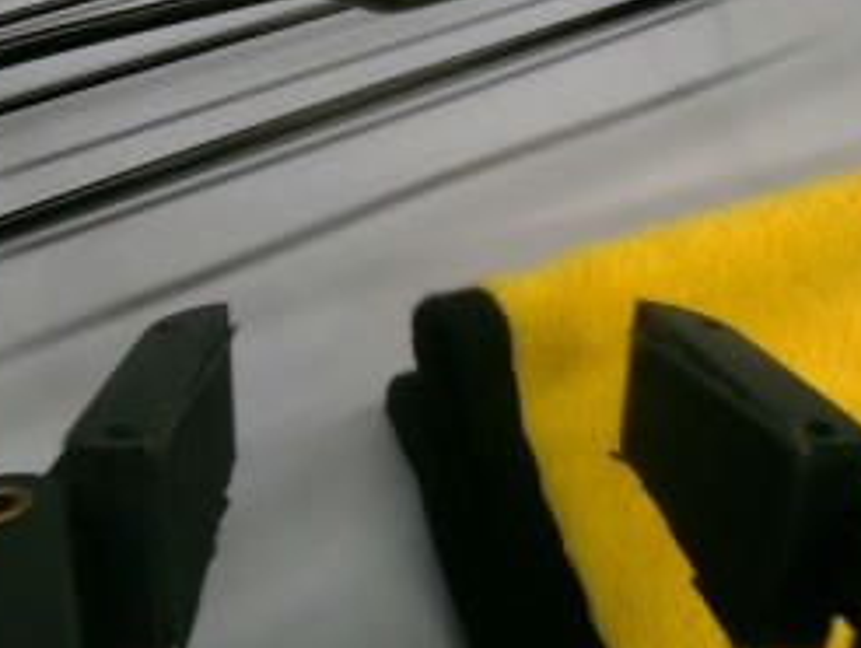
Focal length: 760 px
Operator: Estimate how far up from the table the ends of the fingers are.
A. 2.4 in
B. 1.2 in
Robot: B.
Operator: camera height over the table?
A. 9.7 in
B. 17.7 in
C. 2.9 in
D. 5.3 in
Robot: D.
